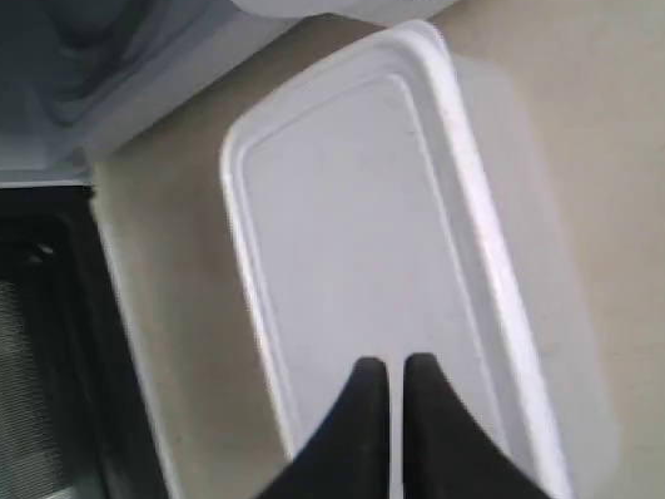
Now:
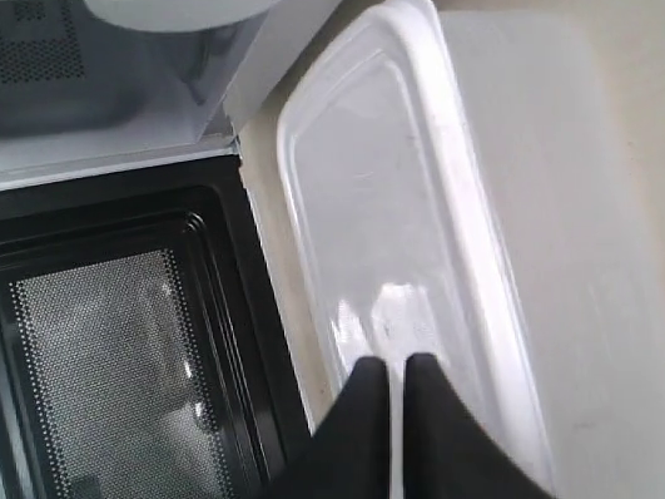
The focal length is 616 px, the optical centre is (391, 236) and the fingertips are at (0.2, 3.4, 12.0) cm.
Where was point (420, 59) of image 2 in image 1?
[431, 71]
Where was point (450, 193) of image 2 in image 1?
[460, 176]
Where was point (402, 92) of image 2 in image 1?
[406, 97]
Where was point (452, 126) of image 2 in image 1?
[459, 121]
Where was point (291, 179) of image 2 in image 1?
[235, 184]
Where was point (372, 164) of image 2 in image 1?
[358, 160]
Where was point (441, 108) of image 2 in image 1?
[450, 107]
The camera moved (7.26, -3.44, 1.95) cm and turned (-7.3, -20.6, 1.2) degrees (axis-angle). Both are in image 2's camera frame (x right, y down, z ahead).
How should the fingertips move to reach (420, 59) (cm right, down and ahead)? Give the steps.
Same point in image 1: (431, 71)
Lens distortion: small
Corrected for the turn = (431, 71) rotated by (7.3, 20.6, -1.2) degrees = (672, -42)
Shift in x = 672 - 420 = 252 px
Pixels from centre = 672 - 391 = 281 px
Depth = (focal length * move right - pixels from centre * move ahead) / shift = (616 * 7.26 - 281 * 1.95) / 252 = (4472.16 - 547.95) / 252 = 3924.21 / 252 = 15.6 cm
Right of the camera = (x - centre x) * depth / focal length = (420 - 391) * 15.6 / 616 = 0.7 cm
Down from the camera = (y - centre y) * depth / focal length = (59 - 236) * 15.6 / 616 = -4.5 cm
Offset = (right, down, depth) - fingertips = (0.7, -4.5, 15.6) - (0.2, 3.4, 12.0) = (0.5, -7.9, 3.6) cm
Between the fingers? no
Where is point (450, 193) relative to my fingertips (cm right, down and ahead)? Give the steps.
Same point in image 1: (460, 176)
Lens distortion: small
Corrected for the turn = (460, 176) rotated by (7.3, 20.6, -1.2) degrees = (707, 78)
Shift in x = 707 - 450 = 257 px
Pixels from centre = 707 - 391 = 316 px
Depth = (focal length * move right - pixels from centre * move ahead) / shift = (616 * 7.26 - 316 * 1.95) / 257 = (4472.16 - 616.2) / 257 = 3855.96 / 257 = 15.0 cm
Right of the camera = (x - centre x) * depth / focal length = (450 - 391) * 15.0 / 616 = 1.4 cm
Down from the camera = (y - centre y) * depth / focal length = (193 - 236) * 15.0 / 616 = -1.0 cm
Offset = (right, down, depth) - fingertips = (1.4, -1.0, 15.0) - (0.2, 3.4, 12.0) = (1.2, -4.4, 3.0) cm
Between the fingers? no
